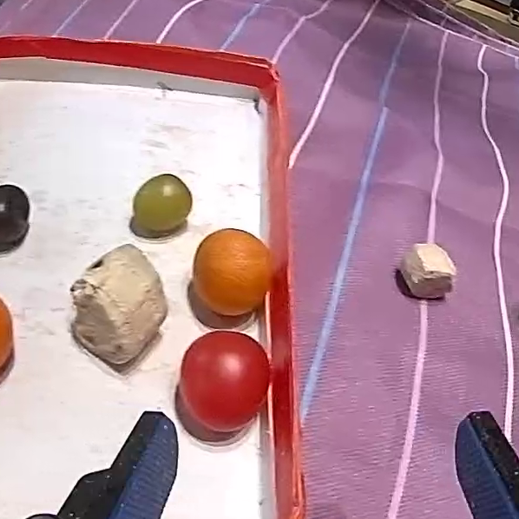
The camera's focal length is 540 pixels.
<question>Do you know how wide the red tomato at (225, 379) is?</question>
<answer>3 cm, roughly.</answer>
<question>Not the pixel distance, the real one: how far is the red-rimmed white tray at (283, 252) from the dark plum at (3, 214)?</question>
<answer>Close to 12 cm.</answer>
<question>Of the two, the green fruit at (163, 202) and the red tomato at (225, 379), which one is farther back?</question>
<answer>The green fruit sits farther back.</answer>
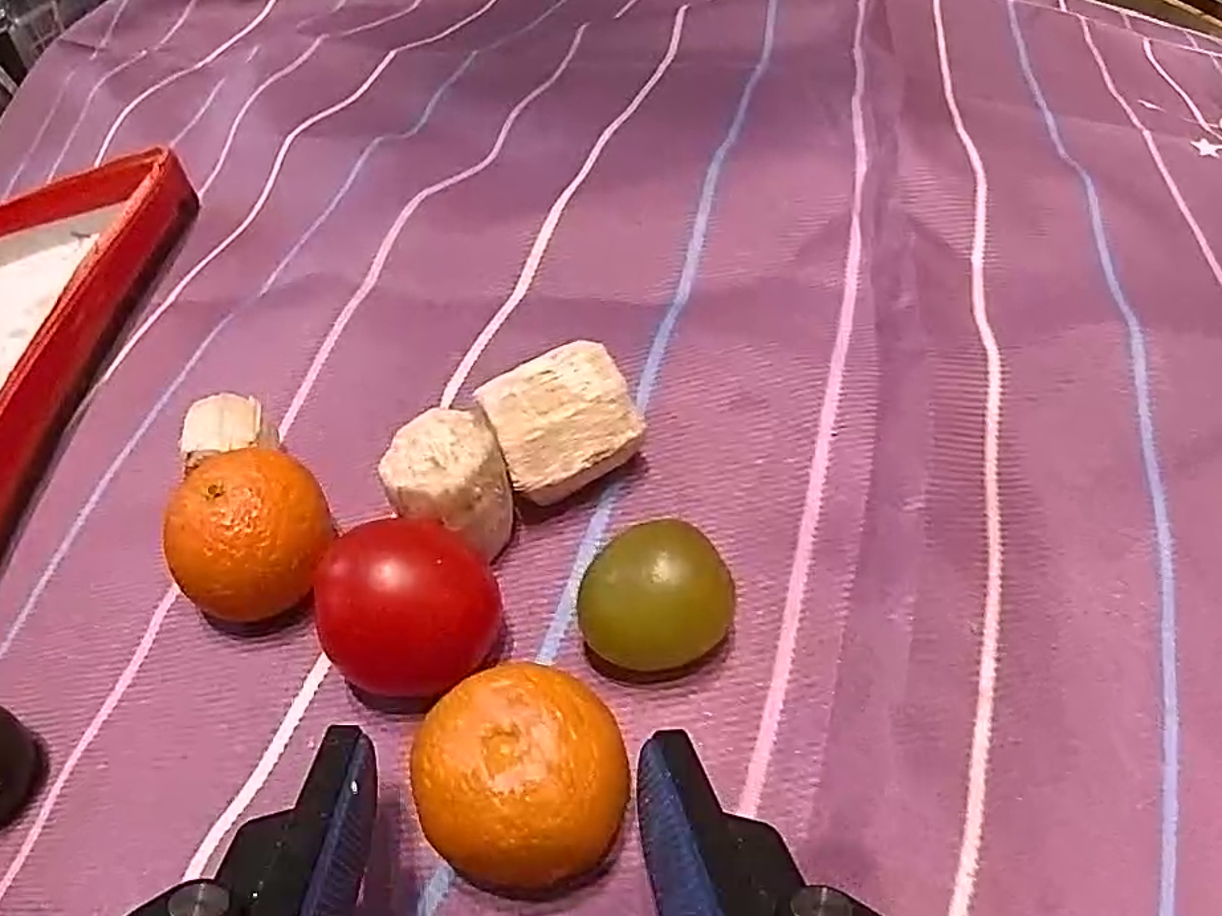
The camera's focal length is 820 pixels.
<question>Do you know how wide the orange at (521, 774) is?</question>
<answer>3 cm, roughly.</answer>
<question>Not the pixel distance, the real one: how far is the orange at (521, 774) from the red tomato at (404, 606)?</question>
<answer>Close to 4 cm.</answer>
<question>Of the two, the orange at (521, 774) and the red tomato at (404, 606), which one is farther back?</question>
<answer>The red tomato sits farther back.</answer>
